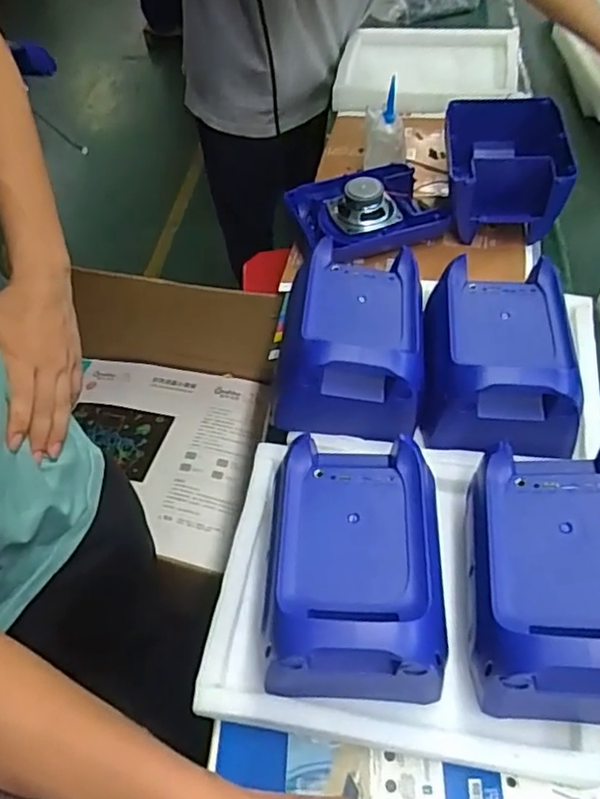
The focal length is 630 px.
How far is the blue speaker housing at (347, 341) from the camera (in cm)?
73.5
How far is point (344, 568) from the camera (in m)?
0.524
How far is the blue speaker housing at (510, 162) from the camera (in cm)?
97.9
